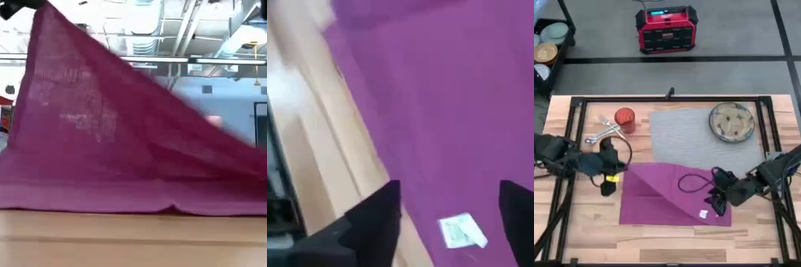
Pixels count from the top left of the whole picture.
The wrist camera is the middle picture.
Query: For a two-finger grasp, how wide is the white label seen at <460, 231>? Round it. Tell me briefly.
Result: The white label seen at <460, 231>: about 4 centimetres.
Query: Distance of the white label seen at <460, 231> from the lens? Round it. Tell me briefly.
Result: 23 centimetres from the camera.
